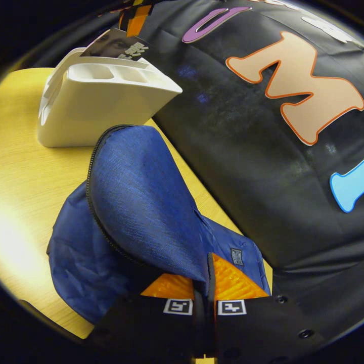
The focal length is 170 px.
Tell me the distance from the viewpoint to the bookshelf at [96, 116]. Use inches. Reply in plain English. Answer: The depth is 7.6 in.
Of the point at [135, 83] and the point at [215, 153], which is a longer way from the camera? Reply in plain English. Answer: The point at [215, 153], it's more distant.
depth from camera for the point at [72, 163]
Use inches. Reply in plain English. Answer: It's roughly 8.3 in from the lens.
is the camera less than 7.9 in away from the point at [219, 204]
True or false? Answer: False.
